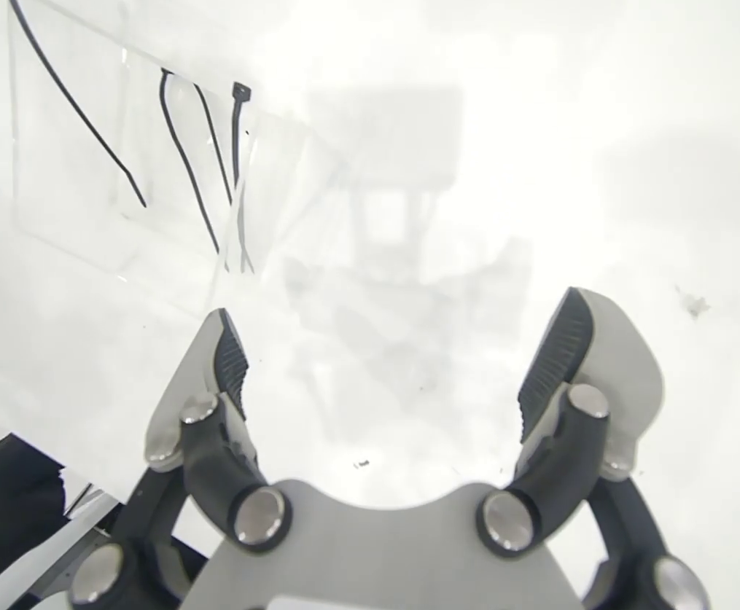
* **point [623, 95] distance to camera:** 11.6 cm
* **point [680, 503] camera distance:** 18.6 cm
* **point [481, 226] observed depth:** 14.7 cm
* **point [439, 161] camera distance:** 13.9 cm
